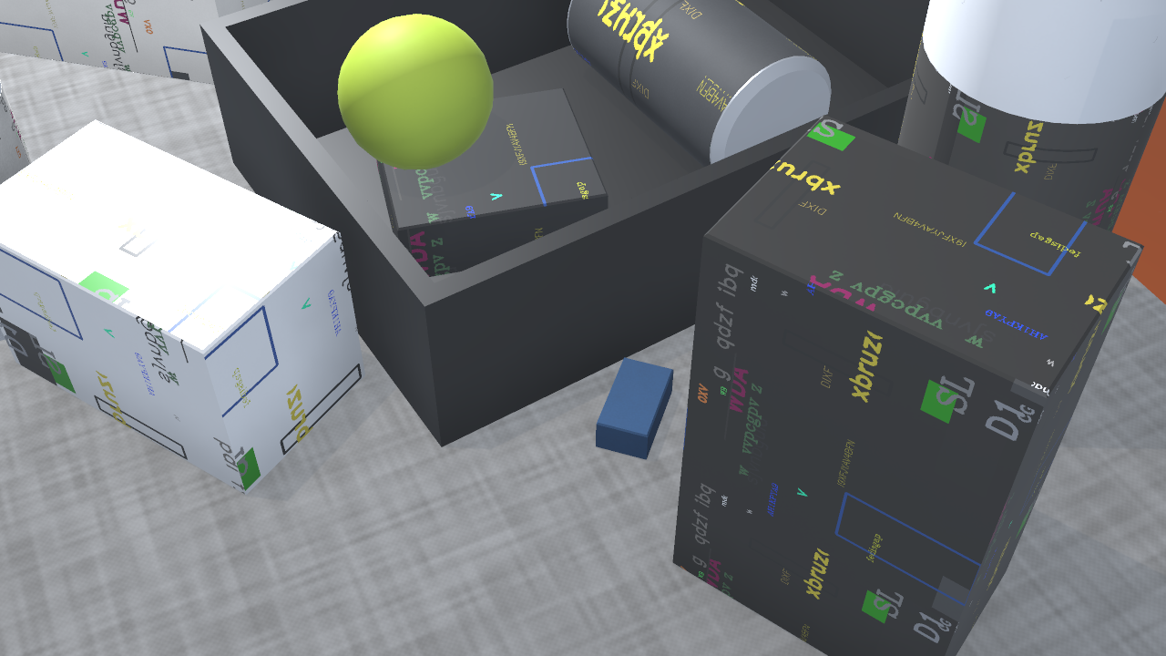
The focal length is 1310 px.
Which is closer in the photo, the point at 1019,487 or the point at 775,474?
the point at 1019,487

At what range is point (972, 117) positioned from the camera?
1.296ft

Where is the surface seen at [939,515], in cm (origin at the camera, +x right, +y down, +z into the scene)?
(9.6, 5.1, 35.3)

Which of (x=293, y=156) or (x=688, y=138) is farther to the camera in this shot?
(x=688, y=138)

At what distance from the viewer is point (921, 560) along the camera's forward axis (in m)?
0.369

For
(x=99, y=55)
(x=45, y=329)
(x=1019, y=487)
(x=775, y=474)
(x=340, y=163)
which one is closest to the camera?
(x=1019, y=487)

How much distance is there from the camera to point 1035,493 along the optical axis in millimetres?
404

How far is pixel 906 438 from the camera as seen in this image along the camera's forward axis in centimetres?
34.2

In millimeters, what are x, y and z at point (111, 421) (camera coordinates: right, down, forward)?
(-180, 36, 498)

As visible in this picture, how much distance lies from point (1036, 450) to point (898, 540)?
0.163 feet

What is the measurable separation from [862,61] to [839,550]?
1.096ft

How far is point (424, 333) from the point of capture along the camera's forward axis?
44.8 centimetres

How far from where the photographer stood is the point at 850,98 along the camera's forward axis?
63.6cm

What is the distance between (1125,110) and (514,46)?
335mm

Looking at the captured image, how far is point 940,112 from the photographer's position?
1.330ft

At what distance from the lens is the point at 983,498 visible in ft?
1.110

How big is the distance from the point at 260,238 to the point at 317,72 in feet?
0.521

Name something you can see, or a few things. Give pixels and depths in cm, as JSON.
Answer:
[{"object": "box", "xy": [176, 302], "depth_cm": 43.4}]
